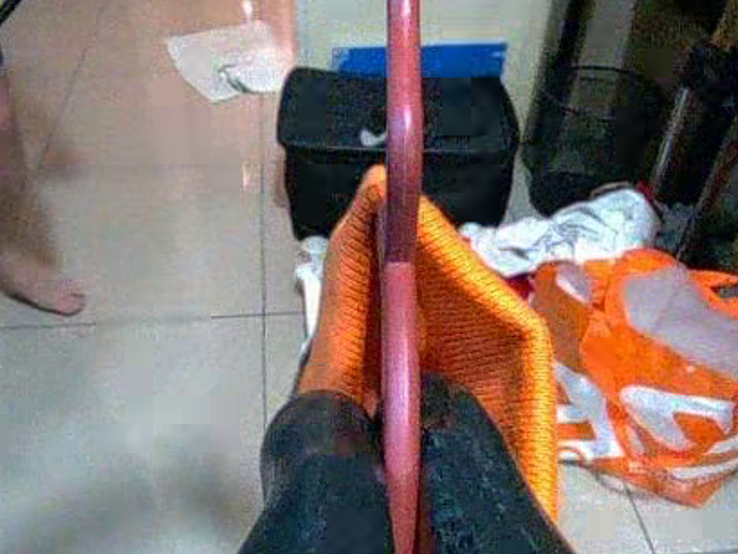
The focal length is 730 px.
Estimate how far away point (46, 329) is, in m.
1.42
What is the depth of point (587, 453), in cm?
103.9
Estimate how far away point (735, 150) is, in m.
0.97
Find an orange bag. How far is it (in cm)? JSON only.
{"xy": [681, 385], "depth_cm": 87.2}
